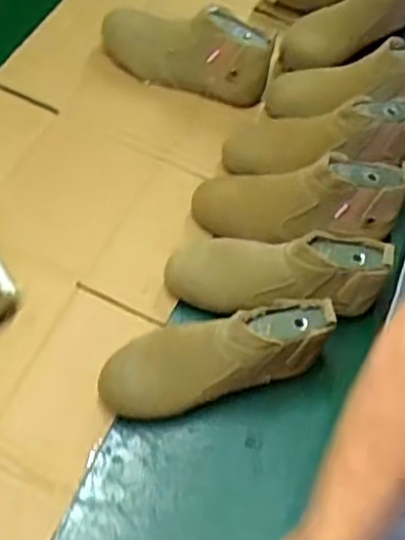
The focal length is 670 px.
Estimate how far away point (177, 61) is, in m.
0.971
